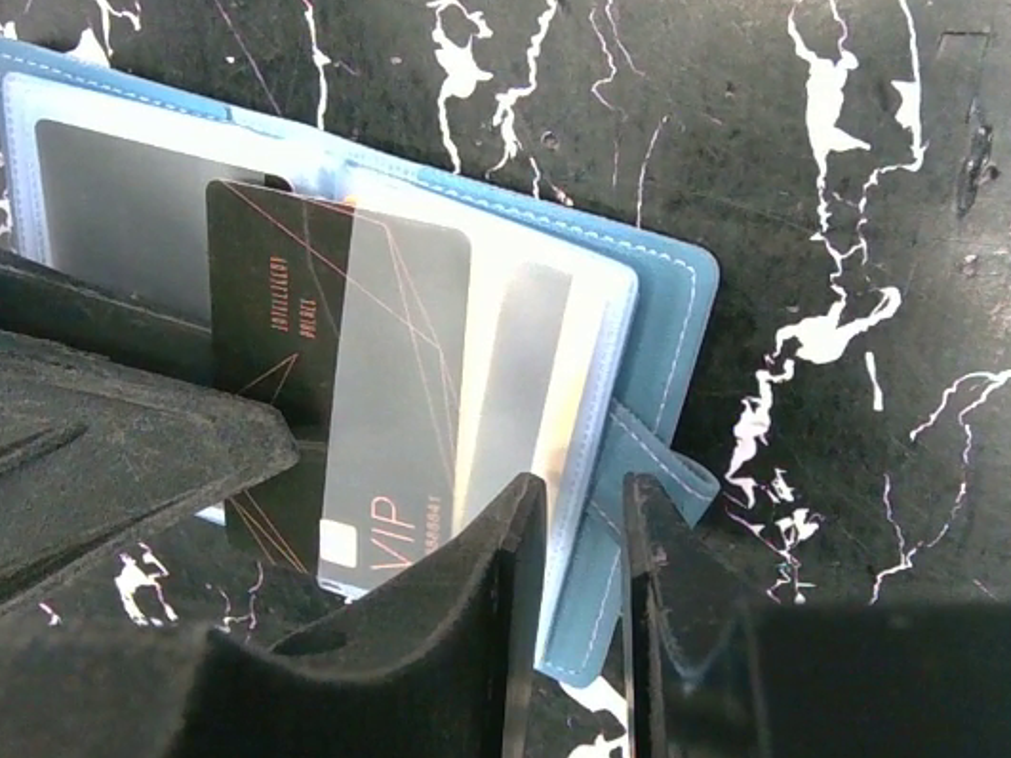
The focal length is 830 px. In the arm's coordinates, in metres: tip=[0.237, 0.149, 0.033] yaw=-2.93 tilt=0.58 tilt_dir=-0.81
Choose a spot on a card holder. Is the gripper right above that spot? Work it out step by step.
Card holder: at (673, 265)
Going straight down, the gripper lands at: (593, 471)
Offset right in the image ~ 0.012 m
Offset up in the image ~ 0.038 m
Image right, in the arm's axes = (cos(yaw), sin(yaw)) = (cos(-2.93), sin(-2.93)) = (-0.978, -0.210)
Image up, in the arm's axes = (-sin(yaw), cos(yaw)) = (0.210, -0.978)
Move = offset right * image right + offset up * image up = 0.012 * (-0.978, -0.210) + 0.038 * (0.210, -0.978) = (-0.004, -0.040) m
New position = tip + move = (0.237, 0.149) + (-0.004, -0.040) = (0.233, 0.109) m
Length of the move = sqrt((-0.004)**2 + (-0.040)**2) = 0.040 m
Lined up (within 0.02 m)? 0.040 >= 0.02, so no
